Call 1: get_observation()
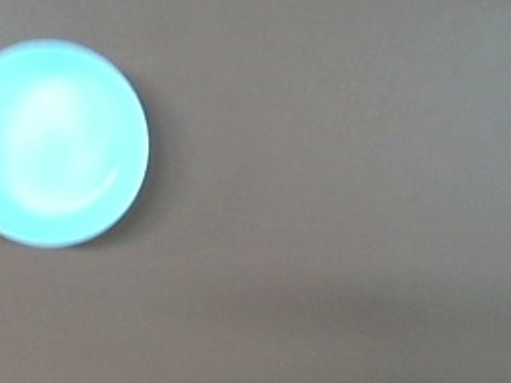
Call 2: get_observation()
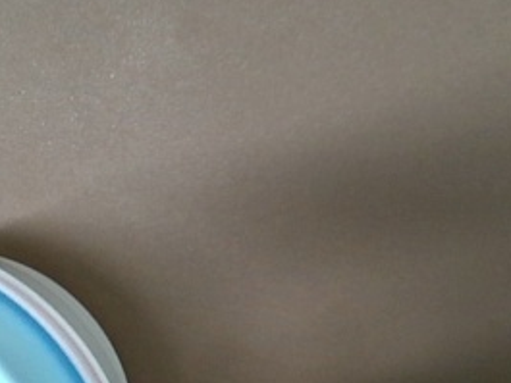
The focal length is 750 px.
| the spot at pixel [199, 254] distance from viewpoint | 20.9 cm. |
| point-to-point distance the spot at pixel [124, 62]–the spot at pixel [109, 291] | 6.5 cm. |
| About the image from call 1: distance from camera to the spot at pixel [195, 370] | 50.3 cm. |
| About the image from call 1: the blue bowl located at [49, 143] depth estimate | 46.7 cm. |
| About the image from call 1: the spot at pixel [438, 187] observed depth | 52.1 cm. |
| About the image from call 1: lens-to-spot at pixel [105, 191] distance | 46.6 cm. |
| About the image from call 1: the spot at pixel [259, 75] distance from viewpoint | 49.6 cm. |
